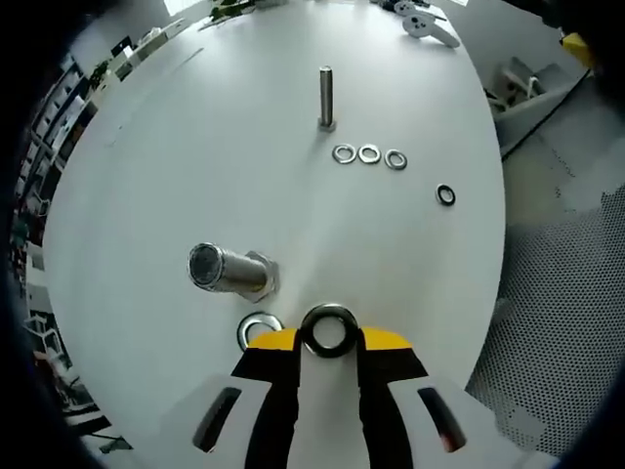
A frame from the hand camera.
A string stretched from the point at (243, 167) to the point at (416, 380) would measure 17.8cm.
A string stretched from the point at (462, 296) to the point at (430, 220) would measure 6.4cm.
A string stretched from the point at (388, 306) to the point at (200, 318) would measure 13.5cm.
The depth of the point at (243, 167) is 15.4cm.
